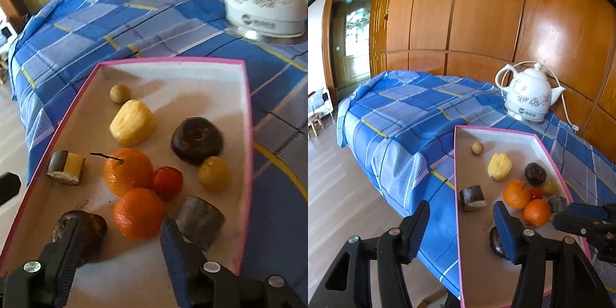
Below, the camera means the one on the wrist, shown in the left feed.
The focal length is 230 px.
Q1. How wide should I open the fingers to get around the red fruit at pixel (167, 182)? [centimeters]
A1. I'd put it at 2.4cm.

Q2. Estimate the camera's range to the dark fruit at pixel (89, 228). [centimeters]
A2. 16.7cm or so.

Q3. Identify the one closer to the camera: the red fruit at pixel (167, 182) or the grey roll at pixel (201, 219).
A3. I'd say the grey roll.

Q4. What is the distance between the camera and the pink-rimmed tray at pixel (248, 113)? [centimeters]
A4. Somewhere near 17.1cm.

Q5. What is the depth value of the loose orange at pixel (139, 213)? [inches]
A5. 5.9in or so.

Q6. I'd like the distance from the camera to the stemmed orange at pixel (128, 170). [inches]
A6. It's about 6.8in away.

